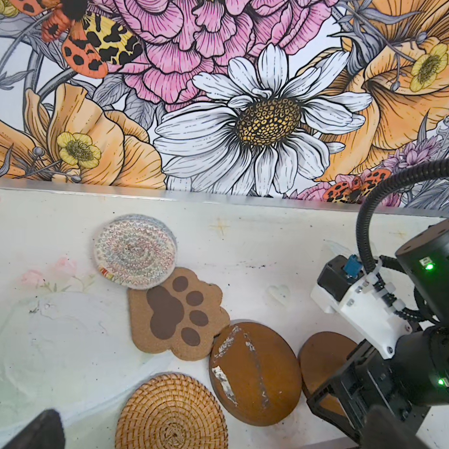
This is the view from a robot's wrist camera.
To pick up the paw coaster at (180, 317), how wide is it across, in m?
Roughly 0.116 m.

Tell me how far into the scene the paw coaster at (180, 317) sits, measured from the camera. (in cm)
It's roughly 39.5 cm from the lens.

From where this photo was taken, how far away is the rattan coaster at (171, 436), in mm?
The rattan coaster at (171, 436) sits about 314 mm away.

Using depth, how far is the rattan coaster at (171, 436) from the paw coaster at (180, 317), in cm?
~12.1 cm

